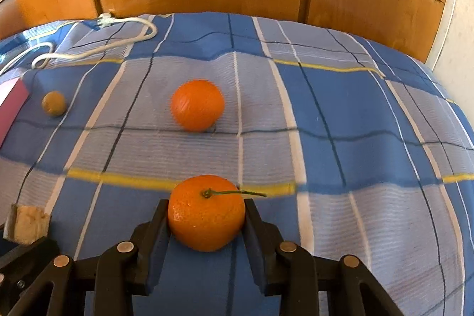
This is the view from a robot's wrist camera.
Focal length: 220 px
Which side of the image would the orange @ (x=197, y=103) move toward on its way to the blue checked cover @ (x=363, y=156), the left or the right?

right

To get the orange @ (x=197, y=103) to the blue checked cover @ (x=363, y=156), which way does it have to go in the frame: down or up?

down

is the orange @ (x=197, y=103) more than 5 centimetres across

Nope

